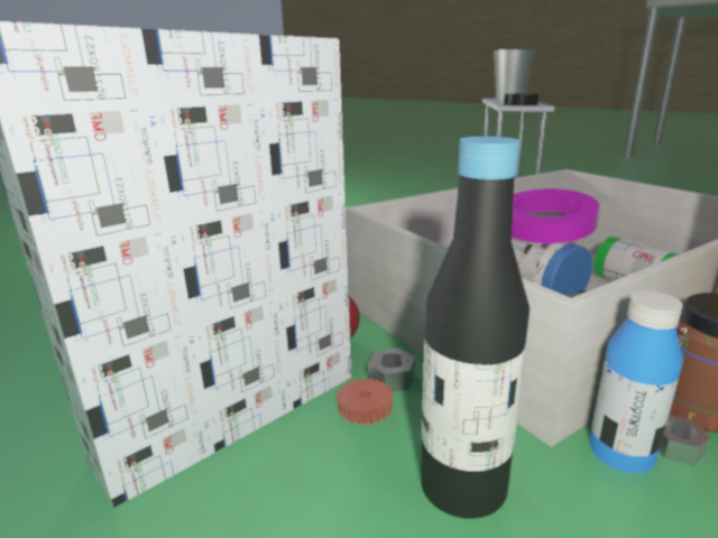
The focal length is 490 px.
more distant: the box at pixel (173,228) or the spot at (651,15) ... The spot at (651,15).
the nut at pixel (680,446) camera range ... 33.6cm.
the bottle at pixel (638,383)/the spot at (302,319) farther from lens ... The spot at (302,319).
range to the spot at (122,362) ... 30.5cm.
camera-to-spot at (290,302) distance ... 37.9cm.
